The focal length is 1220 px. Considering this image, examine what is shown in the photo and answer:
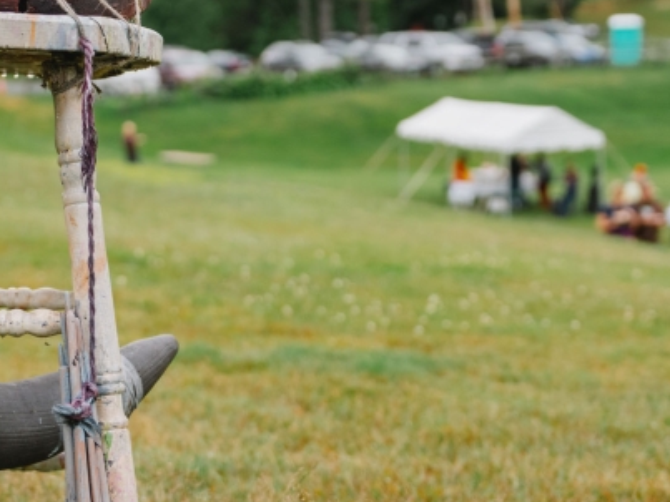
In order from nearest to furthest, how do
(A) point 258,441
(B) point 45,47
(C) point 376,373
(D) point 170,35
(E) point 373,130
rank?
(B) point 45,47, (A) point 258,441, (C) point 376,373, (E) point 373,130, (D) point 170,35

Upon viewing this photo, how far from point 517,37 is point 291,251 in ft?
131

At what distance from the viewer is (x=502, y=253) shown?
16.3 metres

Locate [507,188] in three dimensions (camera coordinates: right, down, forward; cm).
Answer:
(387, -141, 2877)

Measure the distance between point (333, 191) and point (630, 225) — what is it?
7003mm

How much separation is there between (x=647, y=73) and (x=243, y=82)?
15.1m

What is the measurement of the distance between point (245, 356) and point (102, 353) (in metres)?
5.48

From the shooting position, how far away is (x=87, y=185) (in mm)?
2402

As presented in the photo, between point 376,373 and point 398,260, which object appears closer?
point 376,373

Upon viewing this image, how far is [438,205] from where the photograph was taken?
28977 millimetres

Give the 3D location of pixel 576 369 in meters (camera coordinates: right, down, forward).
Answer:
(1.57, 0.79, 8.33)

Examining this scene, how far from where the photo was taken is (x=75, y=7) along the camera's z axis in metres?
2.51

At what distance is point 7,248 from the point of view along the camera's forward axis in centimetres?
1254

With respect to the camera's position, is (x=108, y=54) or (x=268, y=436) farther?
(x=268, y=436)

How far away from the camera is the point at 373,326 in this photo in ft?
31.9

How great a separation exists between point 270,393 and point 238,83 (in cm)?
4077

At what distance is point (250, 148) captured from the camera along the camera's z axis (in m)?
40.6

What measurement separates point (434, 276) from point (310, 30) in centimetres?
5924

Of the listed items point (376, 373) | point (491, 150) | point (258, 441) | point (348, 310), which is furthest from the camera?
point (491, 150)

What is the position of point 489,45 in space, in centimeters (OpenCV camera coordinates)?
(664, -900, 5555)

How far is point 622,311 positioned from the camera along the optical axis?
37.9ft

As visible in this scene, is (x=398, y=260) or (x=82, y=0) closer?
(x=82, y=0)

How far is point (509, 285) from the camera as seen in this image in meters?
12.9
